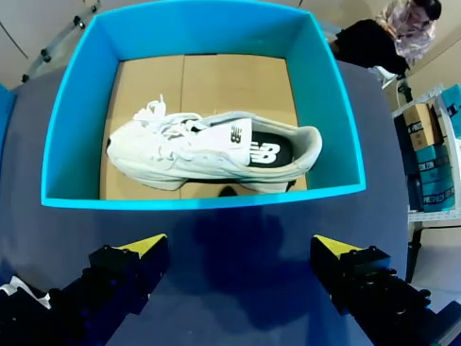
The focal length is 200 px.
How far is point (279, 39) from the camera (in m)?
0.320
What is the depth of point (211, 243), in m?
0.290
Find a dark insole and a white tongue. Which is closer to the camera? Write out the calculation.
Dark insole: at (270, 148), depth ≈ 28.3 cm
White tongue: at (229, 137), depth ≈ 21.0 cm
Comparison: 21.0 < 28.3
Closer to the camera: white tongue
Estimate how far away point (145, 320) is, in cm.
23.9
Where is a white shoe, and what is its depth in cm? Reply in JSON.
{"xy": [163, 150], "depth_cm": 21.2}
